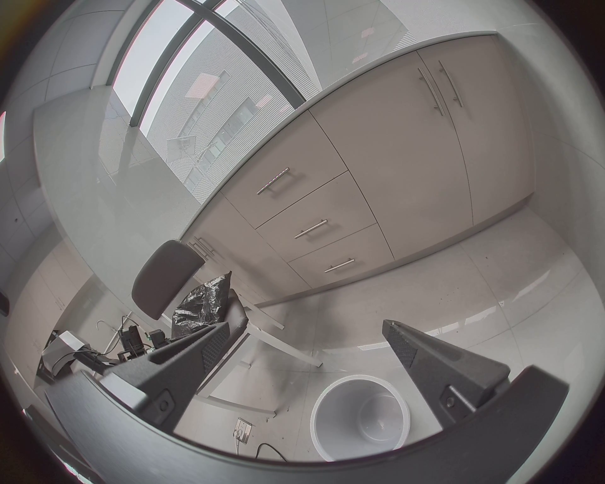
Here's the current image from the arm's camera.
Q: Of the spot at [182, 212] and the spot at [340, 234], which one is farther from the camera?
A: spot at [182, 212]
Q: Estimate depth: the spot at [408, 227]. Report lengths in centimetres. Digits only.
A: 55.3
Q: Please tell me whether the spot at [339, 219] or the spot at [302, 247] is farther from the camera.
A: spot at [302, 247]
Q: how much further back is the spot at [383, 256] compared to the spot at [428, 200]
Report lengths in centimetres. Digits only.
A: 18.7
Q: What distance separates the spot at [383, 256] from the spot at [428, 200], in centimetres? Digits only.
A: 29.4
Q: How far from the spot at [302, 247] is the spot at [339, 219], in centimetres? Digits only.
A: 21.0
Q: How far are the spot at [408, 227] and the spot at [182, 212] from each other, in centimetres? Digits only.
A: 154.6
